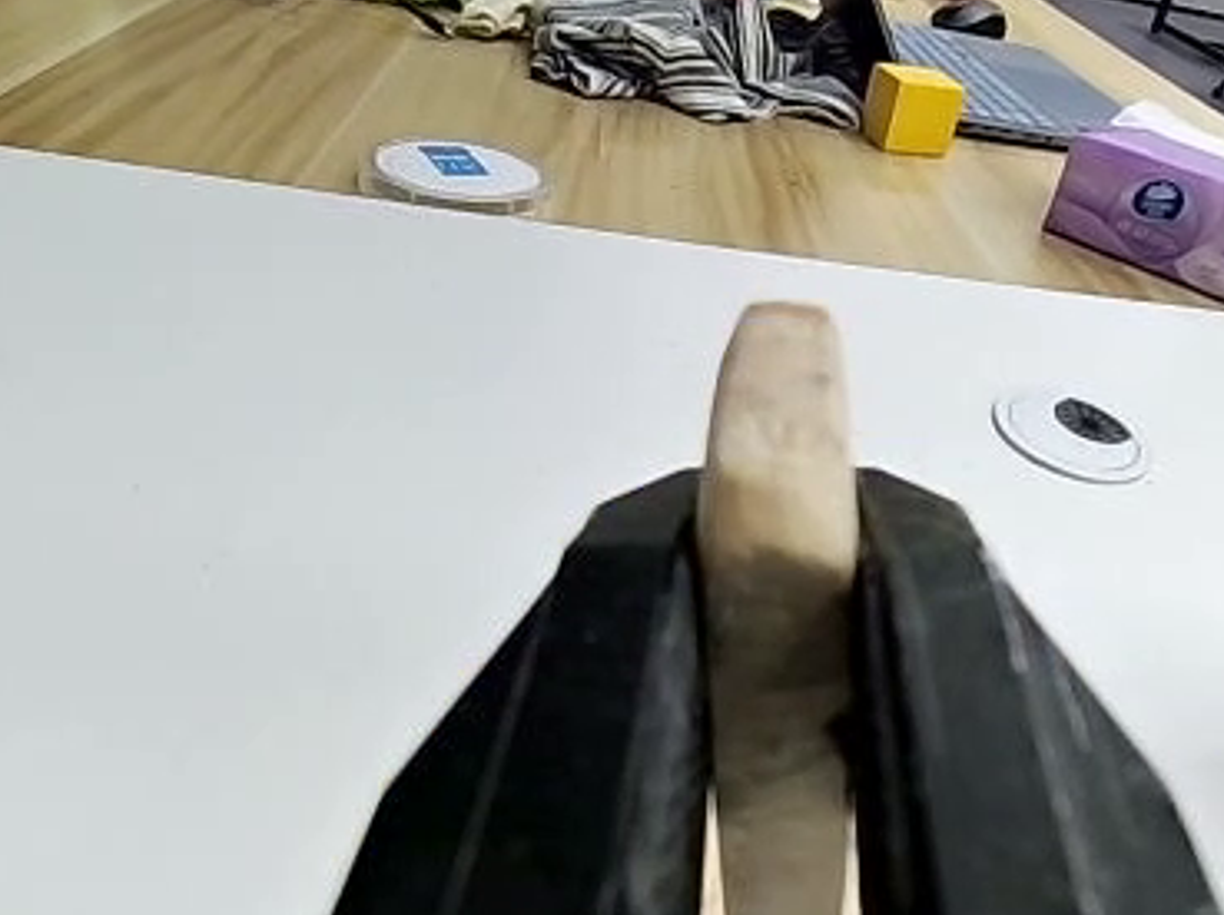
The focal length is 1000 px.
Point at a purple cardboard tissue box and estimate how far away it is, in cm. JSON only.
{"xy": [1162, 193], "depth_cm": 54.4}
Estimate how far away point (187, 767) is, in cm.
19.2
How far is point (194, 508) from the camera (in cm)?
24.7
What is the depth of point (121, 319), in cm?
30.4
